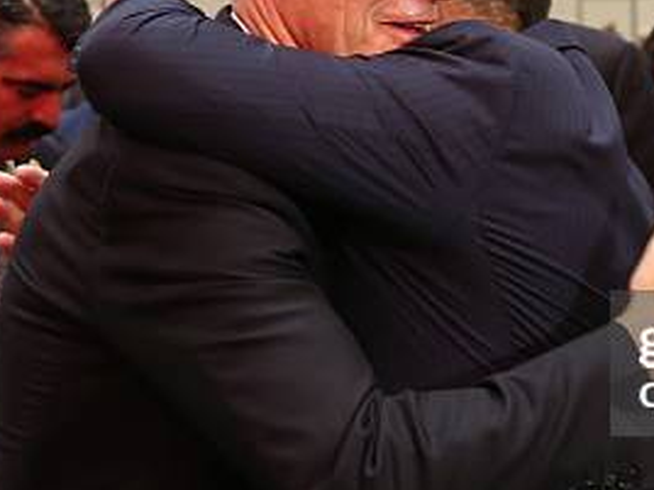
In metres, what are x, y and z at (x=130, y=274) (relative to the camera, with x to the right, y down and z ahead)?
(-0.17, 0.03, 1.58)

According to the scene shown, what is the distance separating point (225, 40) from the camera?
62.7 inches

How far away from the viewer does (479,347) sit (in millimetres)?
1601

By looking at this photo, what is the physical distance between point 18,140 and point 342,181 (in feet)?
5.34

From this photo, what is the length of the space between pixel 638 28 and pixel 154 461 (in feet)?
43.8

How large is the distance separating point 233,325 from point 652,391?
38 cm

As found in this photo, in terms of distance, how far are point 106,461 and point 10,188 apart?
0.94 m

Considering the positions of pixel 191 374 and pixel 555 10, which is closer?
pixel 191 374

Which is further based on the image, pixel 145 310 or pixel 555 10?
pixel 555 10

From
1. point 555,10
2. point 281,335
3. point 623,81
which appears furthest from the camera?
point 555,10

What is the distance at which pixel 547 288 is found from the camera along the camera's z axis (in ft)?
5.30

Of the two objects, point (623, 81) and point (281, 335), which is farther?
point (623, 81)

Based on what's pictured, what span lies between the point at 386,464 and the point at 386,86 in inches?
13.0

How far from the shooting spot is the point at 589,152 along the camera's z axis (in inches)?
64.1

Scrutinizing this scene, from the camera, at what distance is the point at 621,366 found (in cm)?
156

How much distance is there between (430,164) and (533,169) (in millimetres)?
102

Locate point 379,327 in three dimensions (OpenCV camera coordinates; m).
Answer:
(0.05, 0.07, 1.61)

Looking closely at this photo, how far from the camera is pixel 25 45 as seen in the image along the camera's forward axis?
3.06 meters

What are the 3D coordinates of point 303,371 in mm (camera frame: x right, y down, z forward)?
(-19, 105, 1508)

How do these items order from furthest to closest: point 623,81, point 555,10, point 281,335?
point 555,10
point 623,81
point 281,335

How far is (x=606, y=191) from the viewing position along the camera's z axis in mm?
1656

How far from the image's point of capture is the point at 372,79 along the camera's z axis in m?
1.58

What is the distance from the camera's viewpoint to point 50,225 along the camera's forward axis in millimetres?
1694
